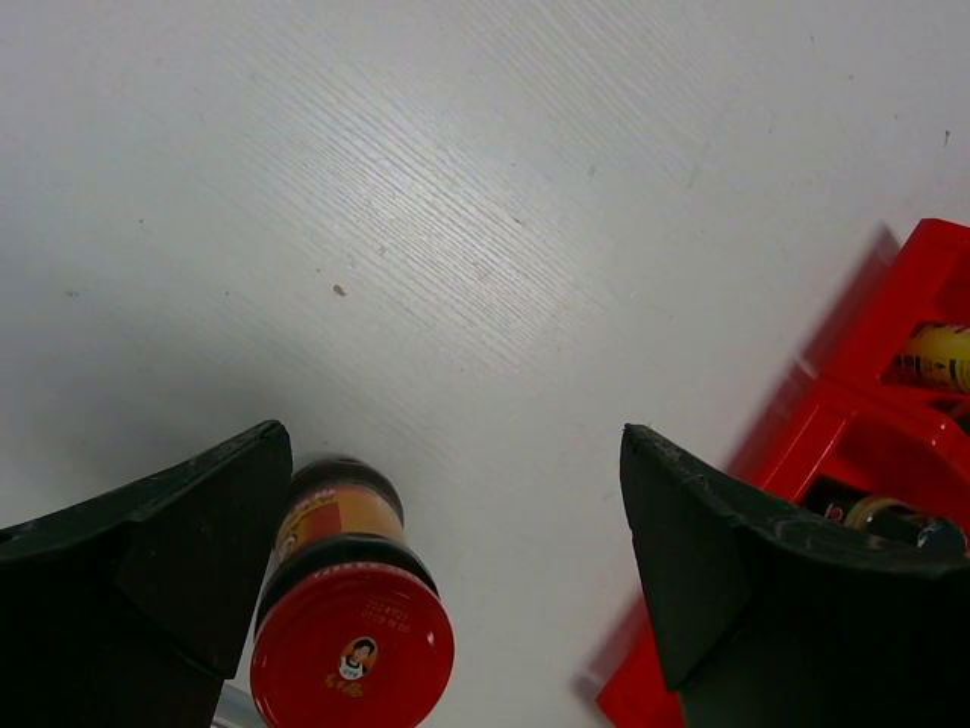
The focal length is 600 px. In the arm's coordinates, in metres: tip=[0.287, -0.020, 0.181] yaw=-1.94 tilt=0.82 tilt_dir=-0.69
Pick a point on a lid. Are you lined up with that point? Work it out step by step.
Lid: at (355, 648)
Going straight down, the gripper lands at: (363, 365)
Gap right in the image ≈ -0.022 m
Gap up in the image ≈ -0.077 m
Image right, in the arm's axes = (cos(yaw), sin(yaw)) = (cos(-1.94), sin(-1.94)) = (-0.361, -0.933)
Image up, in the arm's axes = (-sin(yaw), cos(yaw)) = (0.933, -0.361)
Move = gap right · image right + gap up · image up = -0.022 · (-0.361, -0.933) + (-0.077) · (0.933, -0.361) = (-0.064, 0.048) m
New position = tip + move = (0.287, -0.020) + (-0.064, 0.048) = (0.223, 0.028) m
Distance to move = √((-0.064)² + 0.048²) = 0.080 m
Lined up (within 0.02 m)? 0.080 ≥ 0.02, so no
